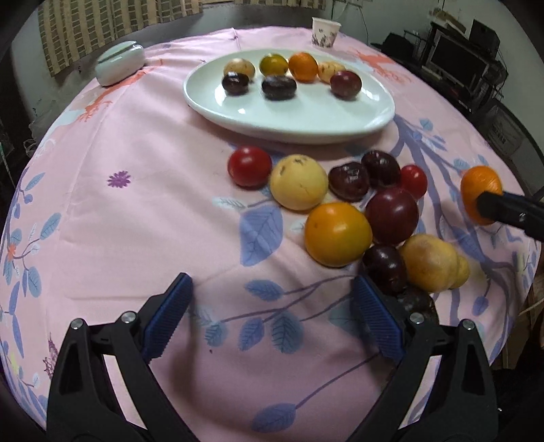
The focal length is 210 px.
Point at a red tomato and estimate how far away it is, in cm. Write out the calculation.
Position in the image: (250, 165)
Edges: (249, 146), (249, 187)
Apparent size = 187 - 146 = 41 px
Physical size ~ 3.0 cm
Depth = focal length * physical size / apparent size = 210 * 3.0 / 41 = 15.4 cm
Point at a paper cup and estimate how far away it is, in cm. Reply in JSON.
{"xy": [322, 40], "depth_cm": 36.2}
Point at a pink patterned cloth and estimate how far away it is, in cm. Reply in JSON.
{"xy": [127, 198], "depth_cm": 14.7}
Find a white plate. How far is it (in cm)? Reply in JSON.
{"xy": [314, 117], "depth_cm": 20.3}
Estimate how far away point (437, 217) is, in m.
0.151
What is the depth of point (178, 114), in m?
0.208
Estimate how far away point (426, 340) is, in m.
0.049
